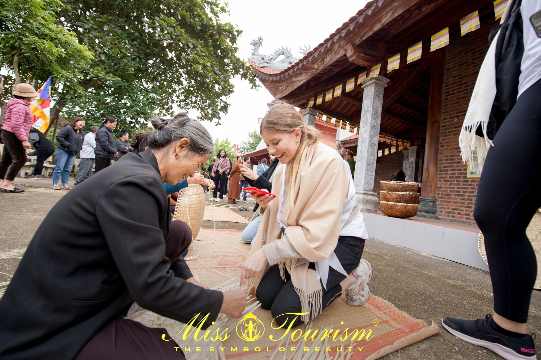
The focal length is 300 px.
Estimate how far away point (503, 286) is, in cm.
112.2
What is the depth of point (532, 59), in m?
1.050
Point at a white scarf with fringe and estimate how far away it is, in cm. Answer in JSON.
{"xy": [480, 112], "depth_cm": 121.4}
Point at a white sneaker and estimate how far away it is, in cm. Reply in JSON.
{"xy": [360, 285], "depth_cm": 151.2}
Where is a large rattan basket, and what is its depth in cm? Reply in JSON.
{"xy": [191, 207], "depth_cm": 198.1}
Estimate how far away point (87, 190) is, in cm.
86.6
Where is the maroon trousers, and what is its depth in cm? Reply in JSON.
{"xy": [134, 331], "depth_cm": 91.4}
